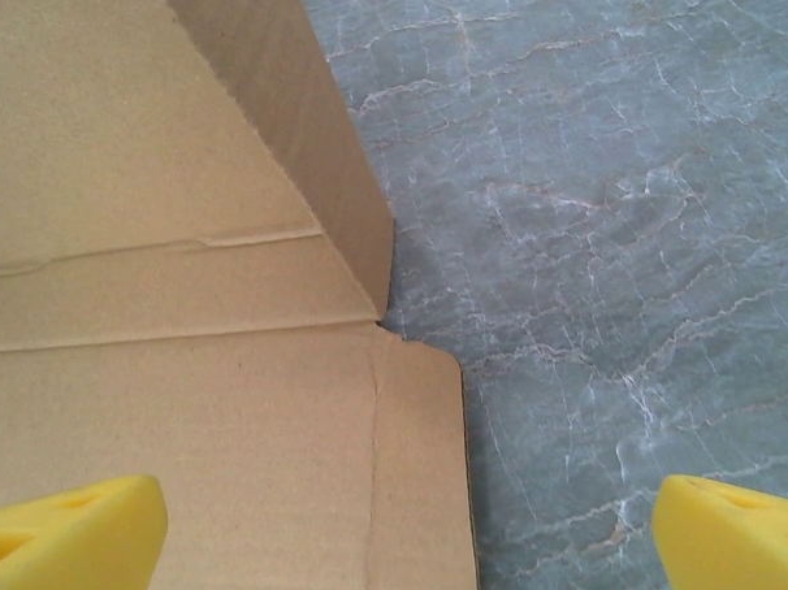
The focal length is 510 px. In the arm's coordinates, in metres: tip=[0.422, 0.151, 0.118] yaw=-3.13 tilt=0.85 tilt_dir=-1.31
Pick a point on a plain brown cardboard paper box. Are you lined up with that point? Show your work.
Plain brown cardboard paper box: pixel (189, 237)
Where the gripper would land if lowered straight down: (485, 499)
Error right in the picture: about -0.132 m
Error up in the picture: about 0.118 m
Picture right, in the arm's axes = (cos(yaw), sin(yaw)) = (cos(-3.13), sin(-3.13)) = (-1.000, -0.012)
Picture up, in the arm's axes = (-sin(yaw), cos(yaw)) = (0.012, -1.000)
Move = error right * picture right + error up * picture up = -0.132 * (-1.000, -0.012) + 0.118 * (0.012, -1.000) = (0.133, -0.116) m
Goal = tip + move = (0.422, 0.151) + (0.133, -0.116) = (0.555, 0.035) m
Length of the move = sqrt(0.133^2 + (-0.116)^2) = 0.176 m
Lined up (within 0.02 m)? 0.176 >= 0.02, so no
